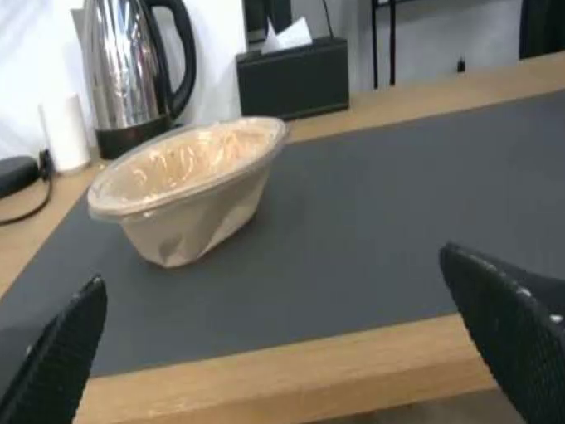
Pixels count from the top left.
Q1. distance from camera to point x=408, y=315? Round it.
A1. The picture puts point x=408, y=315 at a depth of 26cm.

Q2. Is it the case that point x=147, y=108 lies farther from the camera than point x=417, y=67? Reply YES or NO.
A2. NO.

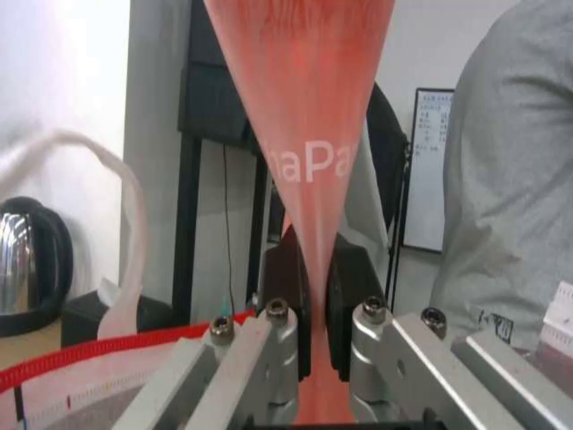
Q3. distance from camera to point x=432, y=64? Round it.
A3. The picture puts point x=432, y=64 at a depth of 243cm.

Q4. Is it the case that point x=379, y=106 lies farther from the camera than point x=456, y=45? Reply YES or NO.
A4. NO.

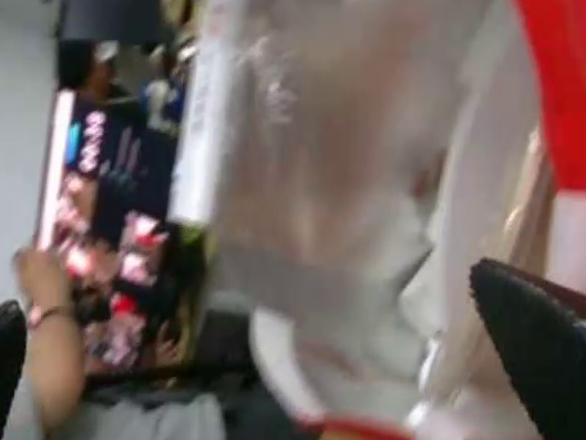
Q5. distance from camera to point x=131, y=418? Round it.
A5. The picture puts point x=131, y=418 at a depth of 87cm.

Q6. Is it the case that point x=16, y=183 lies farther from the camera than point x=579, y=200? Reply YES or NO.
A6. YES.

